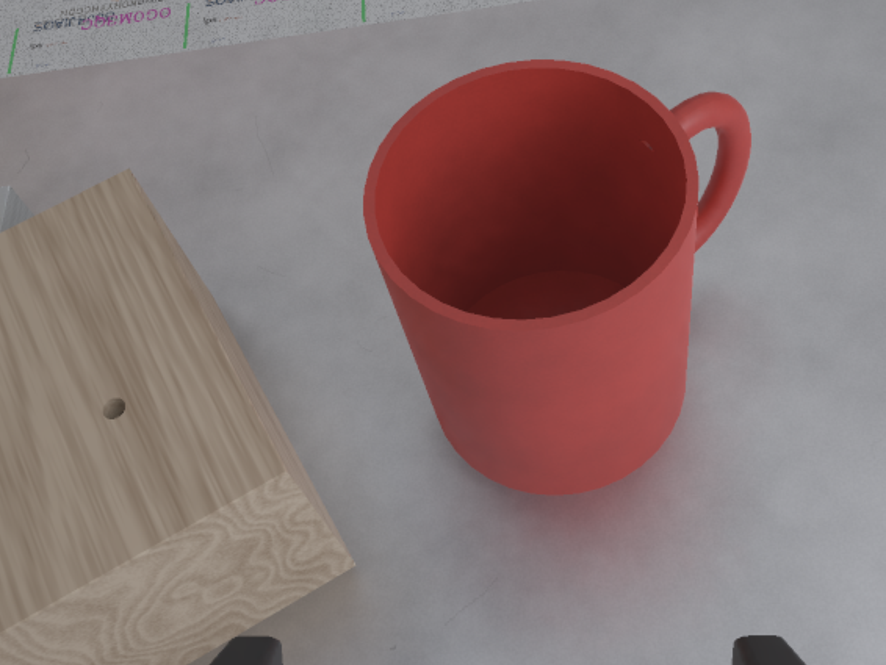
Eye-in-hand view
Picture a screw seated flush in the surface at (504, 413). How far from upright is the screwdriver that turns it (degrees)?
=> 90
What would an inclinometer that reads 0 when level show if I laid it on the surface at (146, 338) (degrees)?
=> 0
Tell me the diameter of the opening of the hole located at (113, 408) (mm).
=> 6
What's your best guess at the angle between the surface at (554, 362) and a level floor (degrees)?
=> 90
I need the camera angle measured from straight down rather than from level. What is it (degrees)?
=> 32
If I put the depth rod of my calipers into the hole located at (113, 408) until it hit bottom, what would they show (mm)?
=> 8
